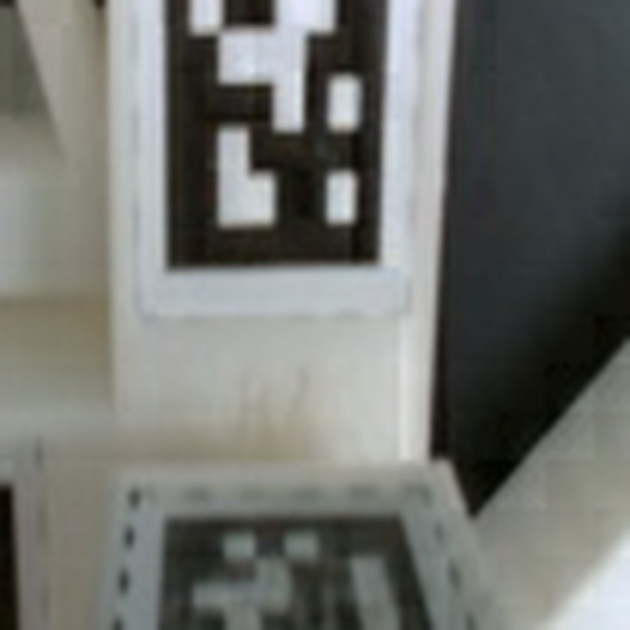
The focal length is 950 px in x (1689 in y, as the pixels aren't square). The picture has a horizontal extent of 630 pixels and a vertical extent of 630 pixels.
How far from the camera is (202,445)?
0.297 ft

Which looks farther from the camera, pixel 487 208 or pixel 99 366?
pixel 487 208

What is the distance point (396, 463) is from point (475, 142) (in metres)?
0.108

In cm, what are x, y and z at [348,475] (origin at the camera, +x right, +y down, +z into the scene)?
(0.3, 0.8, 8.4)

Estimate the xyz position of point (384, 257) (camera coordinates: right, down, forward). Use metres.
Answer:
(0.006, -0.003, 0.088)

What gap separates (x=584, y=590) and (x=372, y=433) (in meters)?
0.106

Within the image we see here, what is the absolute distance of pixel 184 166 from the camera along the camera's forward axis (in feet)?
0.276

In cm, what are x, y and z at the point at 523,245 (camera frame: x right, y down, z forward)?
(4.2, -0.8, 19.9)

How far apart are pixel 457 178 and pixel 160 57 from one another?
11.9cm

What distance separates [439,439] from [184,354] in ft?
0.413

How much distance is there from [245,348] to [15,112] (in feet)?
0.099

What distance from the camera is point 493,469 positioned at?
0.688 ft

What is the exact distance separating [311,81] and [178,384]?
0.79 inches

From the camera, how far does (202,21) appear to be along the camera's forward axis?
0.082 metres

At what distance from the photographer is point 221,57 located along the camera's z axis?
0.082m

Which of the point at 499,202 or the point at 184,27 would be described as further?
the point at 499,202

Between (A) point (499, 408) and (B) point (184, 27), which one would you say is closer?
(B) point (184, 27)

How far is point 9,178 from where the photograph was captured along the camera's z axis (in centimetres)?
9.1

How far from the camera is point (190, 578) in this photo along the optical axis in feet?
0.231

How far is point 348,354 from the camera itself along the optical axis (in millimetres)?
89

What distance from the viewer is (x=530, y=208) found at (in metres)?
0.197
